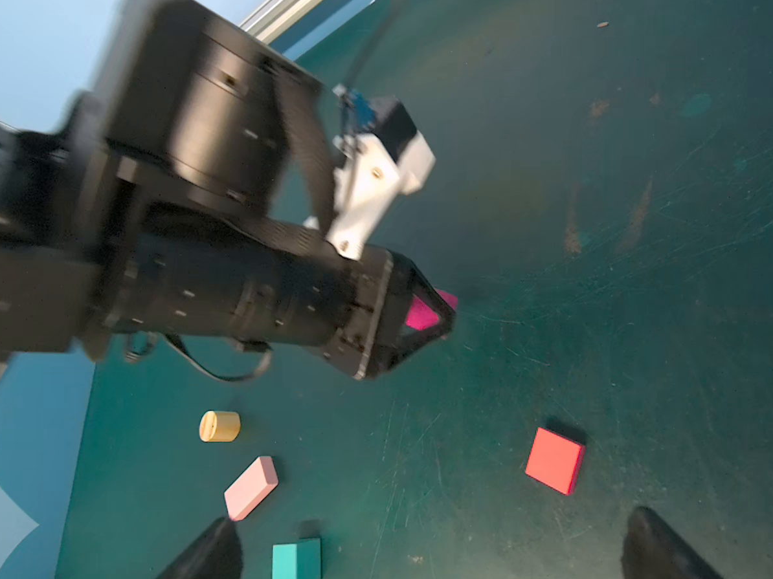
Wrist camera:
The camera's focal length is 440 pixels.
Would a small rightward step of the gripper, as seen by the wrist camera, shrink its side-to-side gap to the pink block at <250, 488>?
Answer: no
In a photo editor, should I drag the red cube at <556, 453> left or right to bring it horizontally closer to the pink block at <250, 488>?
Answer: left
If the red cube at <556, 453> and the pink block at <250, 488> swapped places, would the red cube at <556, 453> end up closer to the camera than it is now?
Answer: no
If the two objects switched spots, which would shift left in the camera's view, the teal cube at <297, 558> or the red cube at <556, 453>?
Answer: the red cube
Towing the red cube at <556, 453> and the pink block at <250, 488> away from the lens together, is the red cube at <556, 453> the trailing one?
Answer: yes
